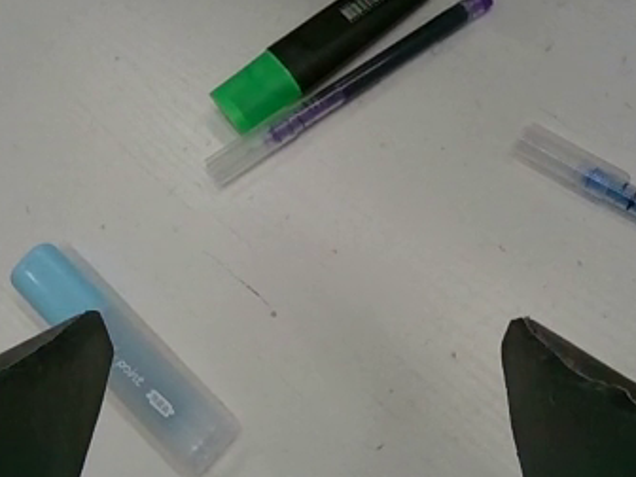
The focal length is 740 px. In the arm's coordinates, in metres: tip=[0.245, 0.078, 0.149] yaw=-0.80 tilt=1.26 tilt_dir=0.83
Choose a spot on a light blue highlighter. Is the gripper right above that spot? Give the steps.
Light blue highlighter: at (123, 385)
Where the gripper would land: (386, 429)
Gap right in the image: about -0.106 m
Gap up in the image: about 0.019 m
Image right, in the arm's axes = (cos(yaw), sin(yaw)) = (cos(-0.80), sin(-0.80)) = (0.697, -0.717)
Image up, in the arm's axes = (-sin(yaw), cos(yaw)) = (0.717, 0.697)
Move = gap right * image right + gap up * image up = -0.106 * (0.697, -0.717) + 0.019 * (0.717, 0.697) = (-0.060, 0.089) m
Target = tip + move = (0.245, 0.078) + (-0.060, 0.089) = (0.185, 0.167) m
Distance to move = sqrt((-0.060)^2 + 0.089^2) = 0.107 m
Lined up (within 0.02 m)? 0.107 >= 0.02, so no
